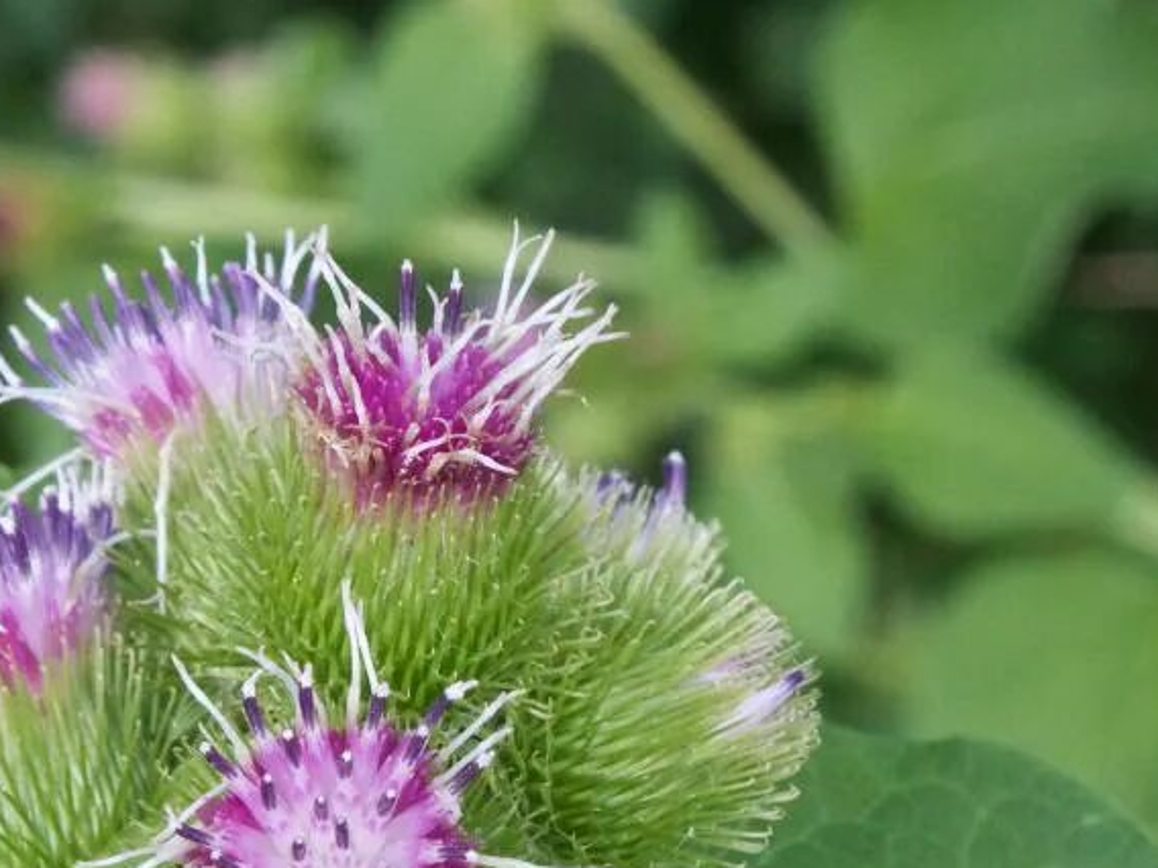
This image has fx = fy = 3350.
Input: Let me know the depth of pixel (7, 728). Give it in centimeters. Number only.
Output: 19.7
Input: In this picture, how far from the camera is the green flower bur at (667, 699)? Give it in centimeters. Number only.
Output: 19.6
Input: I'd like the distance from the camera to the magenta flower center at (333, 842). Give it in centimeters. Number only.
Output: 18.3
